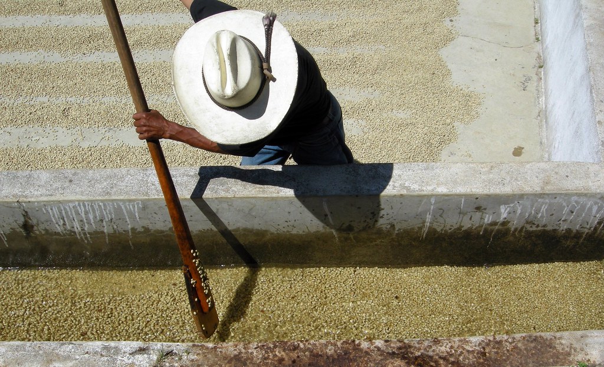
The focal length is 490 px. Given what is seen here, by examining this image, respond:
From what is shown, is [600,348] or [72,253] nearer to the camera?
[600,348]

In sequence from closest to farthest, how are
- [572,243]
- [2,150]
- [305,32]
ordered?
[572,243] < [2,150] < [305,32]

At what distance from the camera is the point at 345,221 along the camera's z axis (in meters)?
2.60

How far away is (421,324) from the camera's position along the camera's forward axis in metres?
2.54

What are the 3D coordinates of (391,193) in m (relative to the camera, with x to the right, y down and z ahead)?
(0.45, 0.05, 2.46)

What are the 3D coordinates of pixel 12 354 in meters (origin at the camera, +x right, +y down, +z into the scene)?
(-1.09, 0.64, 1.83)

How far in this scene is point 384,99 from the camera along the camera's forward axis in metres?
4.00

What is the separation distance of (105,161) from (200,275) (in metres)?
1.56

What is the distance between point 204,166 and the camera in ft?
8.43

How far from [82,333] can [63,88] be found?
7.91ft

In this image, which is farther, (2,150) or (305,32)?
(305,32)

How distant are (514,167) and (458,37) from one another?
2318mm

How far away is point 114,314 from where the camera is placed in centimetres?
264

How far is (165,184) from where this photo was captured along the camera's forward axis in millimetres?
2324

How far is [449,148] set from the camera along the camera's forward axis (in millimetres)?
3656

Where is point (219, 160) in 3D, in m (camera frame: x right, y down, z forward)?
(-0.60, -0.17, 3.58)

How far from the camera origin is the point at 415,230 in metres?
2.65

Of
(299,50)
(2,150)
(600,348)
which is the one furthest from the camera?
(2,150)

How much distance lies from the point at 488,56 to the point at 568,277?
7.51 feet

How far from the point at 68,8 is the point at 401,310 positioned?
4.36 m

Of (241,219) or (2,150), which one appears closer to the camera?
(241,219)

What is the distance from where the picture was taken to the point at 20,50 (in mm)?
4465

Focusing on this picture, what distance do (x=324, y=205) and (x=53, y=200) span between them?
1.39 metres
